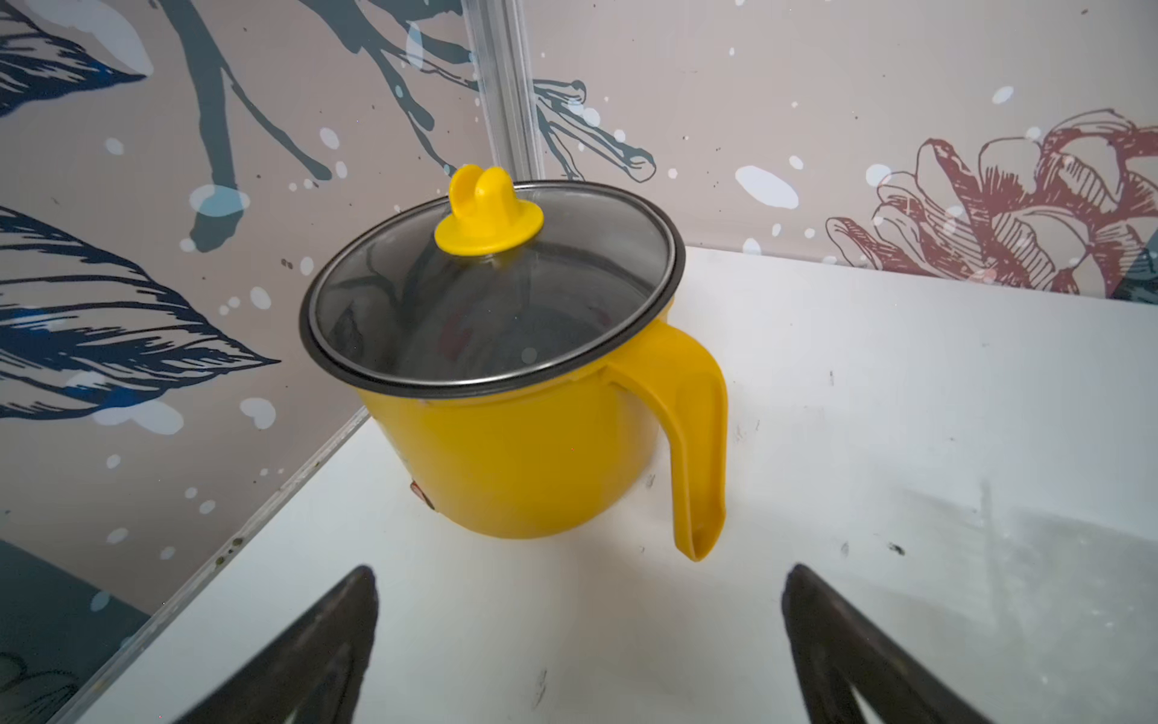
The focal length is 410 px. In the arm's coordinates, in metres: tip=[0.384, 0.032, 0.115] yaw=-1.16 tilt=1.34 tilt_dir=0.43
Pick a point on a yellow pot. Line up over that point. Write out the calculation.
Yellow pot: at (521, 452)
Where the gripper would land: (599, 705)
Offset right in the image ≈ -0.024 m
Offset up in the image ≈ 0.056 m
Image right, in the arm's axes = (cos(yaw), sin(yaw)) = (cos(-1.16), sin(-1.16)) = (0.399, -0.917)
Image up, in the arm's axes = (-sin(yaw), cos(yaw)) = (0.917, 0.399)
Move = offset right * image right + offset up * image up = -0.024 * (0.399, -0.917) + 0.056 * (0.917, 0.399) = (0.042, 0.044) m
Goal = tip + move = (0.384, 0.032) + (0.042, 0.044) = (0.426, 0.076) m
Distance to move = sqrt(0.042^2 + 0.044^2) = 0.061 m
Lined up before the move (within 0.02 m)? 0.061 >= 0.02, so no
